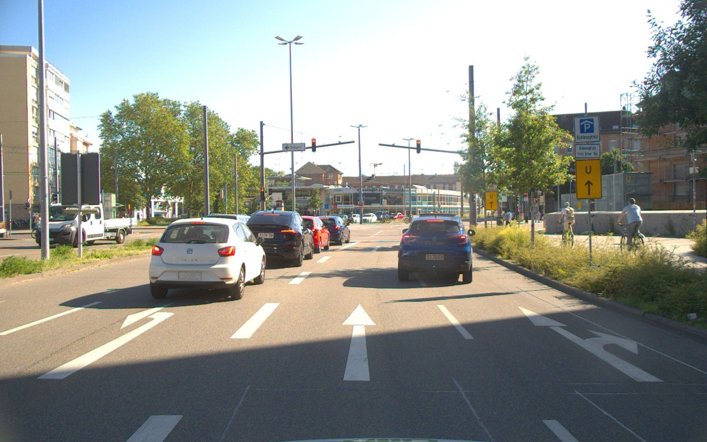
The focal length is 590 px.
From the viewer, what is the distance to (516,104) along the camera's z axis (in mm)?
19615

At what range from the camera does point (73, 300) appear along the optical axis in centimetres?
1072

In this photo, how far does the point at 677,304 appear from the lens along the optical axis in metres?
8.95

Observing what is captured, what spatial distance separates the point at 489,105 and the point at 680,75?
74.8 ft

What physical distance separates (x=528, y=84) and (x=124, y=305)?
14593 millimetres

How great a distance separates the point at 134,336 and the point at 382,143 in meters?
32.5

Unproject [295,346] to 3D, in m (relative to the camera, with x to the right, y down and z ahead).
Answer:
(-0.76, 1.48, 7.14)

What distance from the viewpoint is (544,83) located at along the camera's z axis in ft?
64.6

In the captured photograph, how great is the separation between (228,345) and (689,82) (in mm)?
7043

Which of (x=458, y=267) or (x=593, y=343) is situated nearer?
(x=593, y=343)

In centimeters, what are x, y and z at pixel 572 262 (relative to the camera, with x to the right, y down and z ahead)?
(516, 105, 1441)

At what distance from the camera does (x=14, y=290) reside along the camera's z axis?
39.0ft

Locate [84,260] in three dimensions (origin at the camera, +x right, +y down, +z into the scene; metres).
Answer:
(-8.38, 1.25, 18.16)

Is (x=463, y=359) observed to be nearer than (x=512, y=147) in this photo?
Yes

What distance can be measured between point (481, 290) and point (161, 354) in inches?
300

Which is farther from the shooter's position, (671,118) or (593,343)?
(671,118)

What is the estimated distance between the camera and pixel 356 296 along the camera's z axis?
37.9ft

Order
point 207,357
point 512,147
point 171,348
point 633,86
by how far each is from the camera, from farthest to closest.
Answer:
point 512,147, point 633,86, point 171,348, point 207,357

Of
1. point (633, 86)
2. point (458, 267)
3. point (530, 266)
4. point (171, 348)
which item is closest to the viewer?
point (171, 348)

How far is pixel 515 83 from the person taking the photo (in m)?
19.7

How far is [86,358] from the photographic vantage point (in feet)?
21.2

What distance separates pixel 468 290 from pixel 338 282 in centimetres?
309

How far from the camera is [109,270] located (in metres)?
16.1
